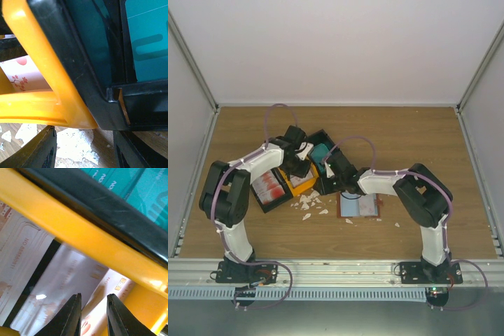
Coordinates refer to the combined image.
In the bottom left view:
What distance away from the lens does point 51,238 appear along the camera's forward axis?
10.1 centimetres

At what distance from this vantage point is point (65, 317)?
0.063 metres

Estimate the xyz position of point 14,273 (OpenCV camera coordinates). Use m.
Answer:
(-0.052, 0.016, 0.105)

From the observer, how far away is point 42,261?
0.104 m

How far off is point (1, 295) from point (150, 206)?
0.428 ft

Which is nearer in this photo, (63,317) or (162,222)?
(63,317)

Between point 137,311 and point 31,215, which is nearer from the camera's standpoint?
point 31,215

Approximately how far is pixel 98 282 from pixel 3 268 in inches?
2.79

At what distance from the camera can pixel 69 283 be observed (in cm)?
10.5

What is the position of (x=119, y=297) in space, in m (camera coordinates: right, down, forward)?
(0.028, 0.036, 0.107)

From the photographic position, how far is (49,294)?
106mm

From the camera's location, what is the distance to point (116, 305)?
0.072 m

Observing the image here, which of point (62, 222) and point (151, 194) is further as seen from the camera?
point (151, 194)

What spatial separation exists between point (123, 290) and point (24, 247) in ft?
0.266

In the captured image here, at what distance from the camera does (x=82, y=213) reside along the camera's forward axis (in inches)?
1.75

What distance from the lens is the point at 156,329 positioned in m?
0.090
